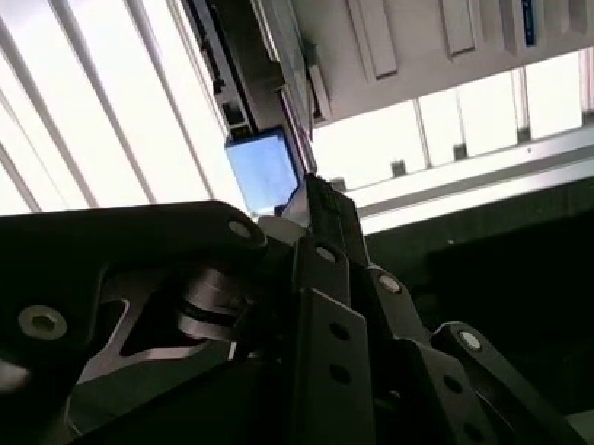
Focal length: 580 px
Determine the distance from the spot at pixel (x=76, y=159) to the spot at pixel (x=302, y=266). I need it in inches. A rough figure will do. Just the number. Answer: 12
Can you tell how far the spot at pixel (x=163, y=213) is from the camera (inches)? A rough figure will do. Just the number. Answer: 4
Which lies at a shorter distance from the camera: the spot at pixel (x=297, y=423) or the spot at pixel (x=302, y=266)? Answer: spot at pixel (x=297, y=423)
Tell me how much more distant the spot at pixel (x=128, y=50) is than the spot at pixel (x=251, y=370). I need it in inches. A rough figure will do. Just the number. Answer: 10
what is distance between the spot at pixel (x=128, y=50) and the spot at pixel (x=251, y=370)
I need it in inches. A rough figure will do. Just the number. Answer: 11
